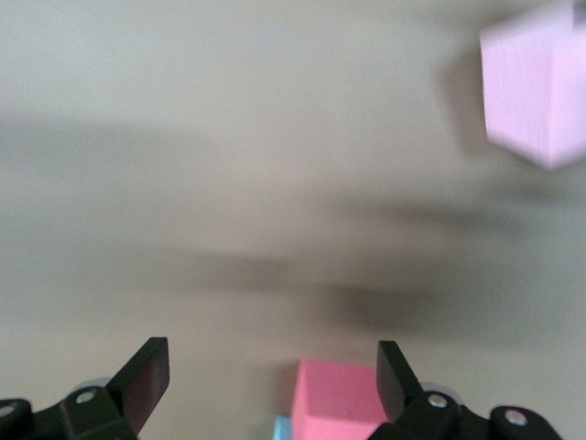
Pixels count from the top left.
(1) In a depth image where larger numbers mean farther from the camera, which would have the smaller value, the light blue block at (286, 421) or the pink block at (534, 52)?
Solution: the pink block
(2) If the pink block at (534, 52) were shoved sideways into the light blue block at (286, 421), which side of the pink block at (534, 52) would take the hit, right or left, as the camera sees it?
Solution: left
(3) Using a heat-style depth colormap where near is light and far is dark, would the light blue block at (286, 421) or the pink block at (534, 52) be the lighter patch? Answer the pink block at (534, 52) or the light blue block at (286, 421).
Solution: the pink block
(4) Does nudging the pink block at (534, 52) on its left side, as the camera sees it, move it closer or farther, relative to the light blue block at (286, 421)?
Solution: farther
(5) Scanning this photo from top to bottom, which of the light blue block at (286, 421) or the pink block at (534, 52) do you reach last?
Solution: the light blue block
